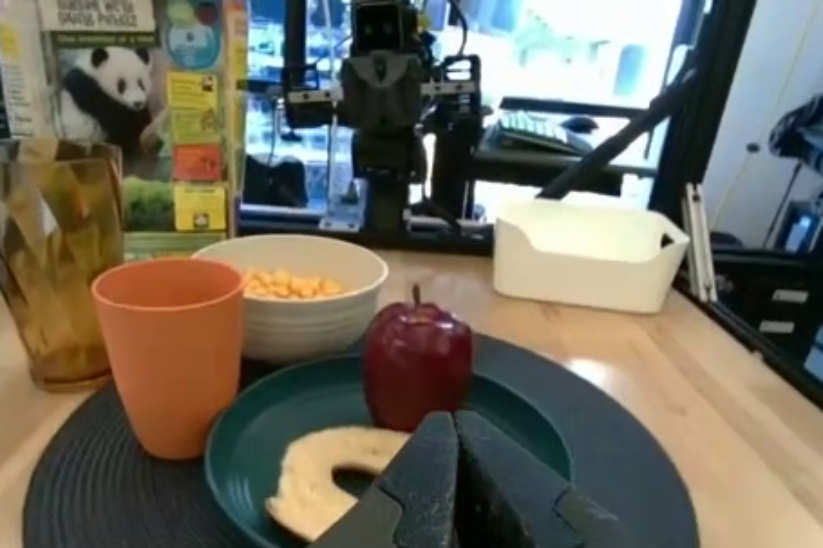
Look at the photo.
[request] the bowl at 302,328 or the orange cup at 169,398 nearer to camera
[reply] Looks like the orange cup.
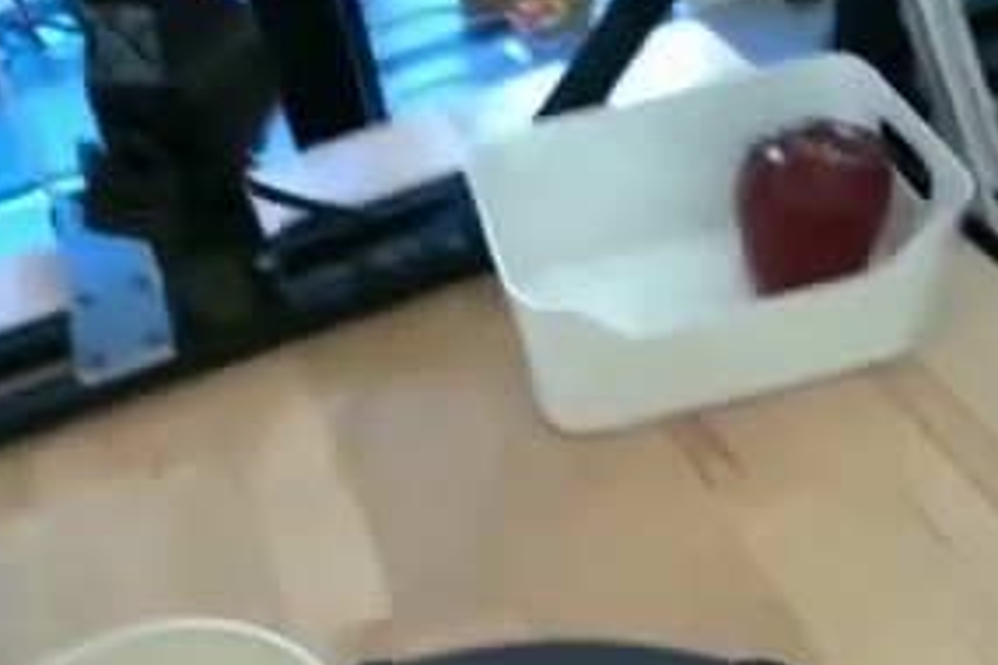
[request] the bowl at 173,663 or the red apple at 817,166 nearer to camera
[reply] Looks like the bowl.
